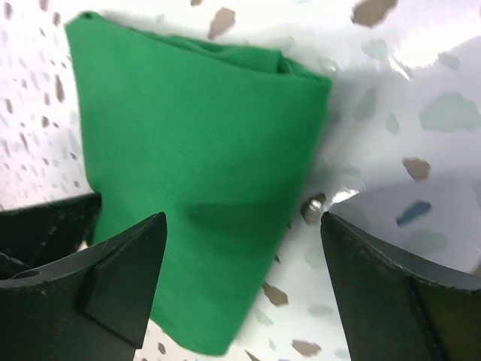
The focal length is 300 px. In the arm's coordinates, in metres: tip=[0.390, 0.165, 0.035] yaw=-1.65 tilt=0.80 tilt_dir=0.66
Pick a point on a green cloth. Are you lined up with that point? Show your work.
Green cloth: at (201, 131)
Spot straight below the gripper: (246, 219)
Offset right in the picture ≈ -0.024 m
Offset up in the picture ≈ 0.043 m
Picture right, in the arm's axes = (cos(yaw), sin(yaw)) = (cos(-1.65), sin(-1.65)) = (-0.079, -0.997)
Picture up, in the arm's axes = (-sin(yaw), cos(yaw)) = (0.997, -0.079)
Move = offset right × picture right + offset up × picture up = -0.024 × (-0.079, -0.997) + 0.043 × (0.997, -0.079) = (0.045, 0.021) m
New position = tip + move = (0.390, 0.165) + (0.045, 0.021) = (0.435, 0.186) m
Length of the move = √(0.045² + 0.021²) = 0.050 m
Lined up (within 0.02 m)? 0.050 ≥ 0.02, so no
